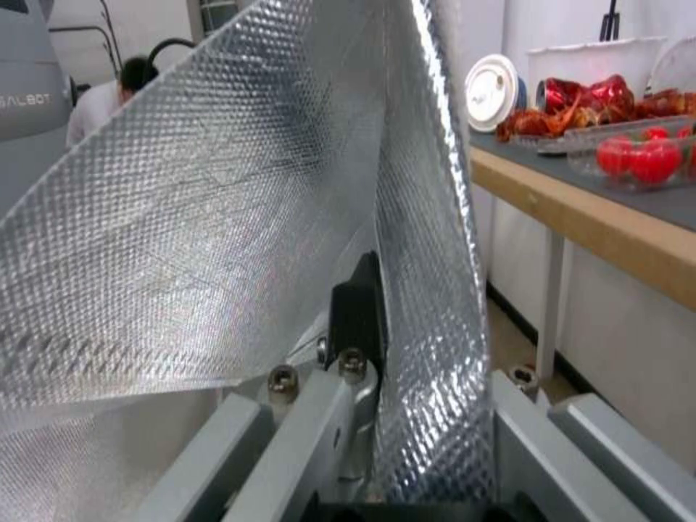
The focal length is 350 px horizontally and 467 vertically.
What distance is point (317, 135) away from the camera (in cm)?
15.2

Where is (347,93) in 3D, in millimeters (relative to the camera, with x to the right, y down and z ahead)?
(-2, -52, 145)

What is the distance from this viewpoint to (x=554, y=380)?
4.029 ft

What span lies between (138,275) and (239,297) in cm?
4.3

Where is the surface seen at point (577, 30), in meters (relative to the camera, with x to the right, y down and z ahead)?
(0.666, -0.514, 1.040)

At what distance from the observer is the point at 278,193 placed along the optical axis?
0.159 metres

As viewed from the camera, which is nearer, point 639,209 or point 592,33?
point 639,209

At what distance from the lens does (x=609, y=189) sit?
30.4cm

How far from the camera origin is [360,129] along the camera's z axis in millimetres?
153

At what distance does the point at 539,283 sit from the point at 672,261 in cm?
122.6

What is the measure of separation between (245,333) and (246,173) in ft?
0.192

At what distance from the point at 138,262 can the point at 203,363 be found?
46 millimetres

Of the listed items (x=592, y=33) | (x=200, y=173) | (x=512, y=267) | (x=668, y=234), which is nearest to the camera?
(x=200, y=173)

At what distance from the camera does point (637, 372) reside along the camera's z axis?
3.172ft

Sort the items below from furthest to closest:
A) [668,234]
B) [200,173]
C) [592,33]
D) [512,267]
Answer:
[512,267], [592,33], [668,234], [200,173]

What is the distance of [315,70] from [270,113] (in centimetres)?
2.2

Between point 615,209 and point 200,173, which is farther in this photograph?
point 615,209

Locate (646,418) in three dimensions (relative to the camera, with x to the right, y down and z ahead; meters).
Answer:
(0.798, 0.318, 0.958)

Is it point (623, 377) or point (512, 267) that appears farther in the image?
point (512, 267)

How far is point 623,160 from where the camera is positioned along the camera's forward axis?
291mm

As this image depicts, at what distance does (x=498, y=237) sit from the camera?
1530 millimetres

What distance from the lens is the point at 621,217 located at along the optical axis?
0.255 metres

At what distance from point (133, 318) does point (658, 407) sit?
1.209m
